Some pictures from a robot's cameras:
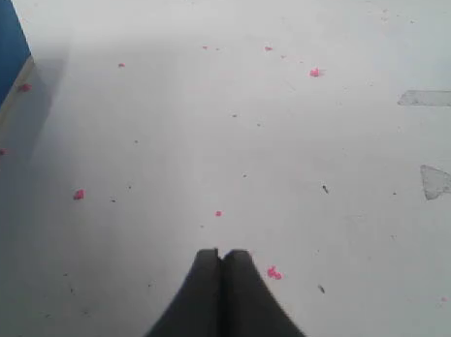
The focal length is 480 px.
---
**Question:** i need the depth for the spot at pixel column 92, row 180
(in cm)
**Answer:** 33 cm

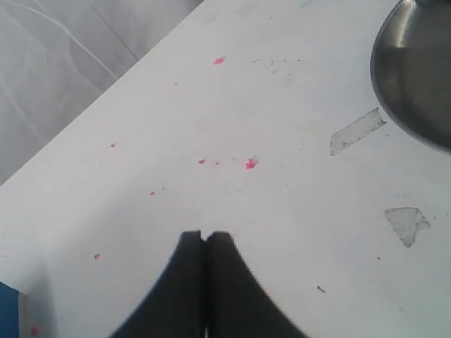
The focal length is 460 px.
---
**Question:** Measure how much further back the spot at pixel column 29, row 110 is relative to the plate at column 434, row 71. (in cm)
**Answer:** 31 cm

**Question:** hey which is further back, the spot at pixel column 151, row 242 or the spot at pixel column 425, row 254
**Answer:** the spot at pixel column 151, row 242

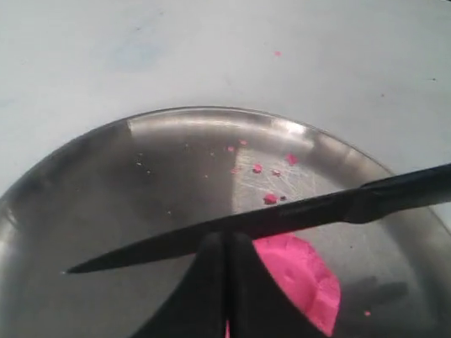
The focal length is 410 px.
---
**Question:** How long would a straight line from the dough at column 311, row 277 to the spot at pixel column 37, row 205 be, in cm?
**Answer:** 16 cm

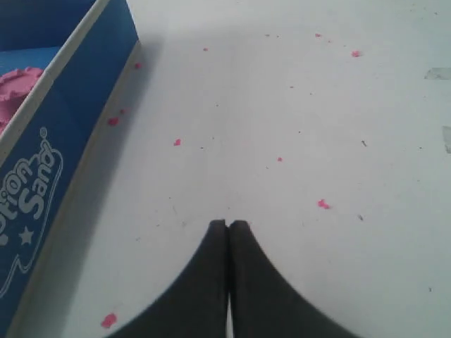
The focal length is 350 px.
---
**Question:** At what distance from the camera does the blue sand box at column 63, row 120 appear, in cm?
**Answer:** 28 cm

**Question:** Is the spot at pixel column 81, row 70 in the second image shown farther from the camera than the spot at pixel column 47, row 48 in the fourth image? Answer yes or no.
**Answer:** yes

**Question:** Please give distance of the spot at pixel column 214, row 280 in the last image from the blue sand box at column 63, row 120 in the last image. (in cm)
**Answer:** 25 cm

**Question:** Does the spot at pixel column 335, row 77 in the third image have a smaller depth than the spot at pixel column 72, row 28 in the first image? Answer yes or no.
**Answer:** yes

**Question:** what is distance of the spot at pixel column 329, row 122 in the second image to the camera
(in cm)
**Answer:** 41 cm

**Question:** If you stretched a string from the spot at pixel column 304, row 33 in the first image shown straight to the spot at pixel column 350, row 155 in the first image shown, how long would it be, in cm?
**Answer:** 18 cm

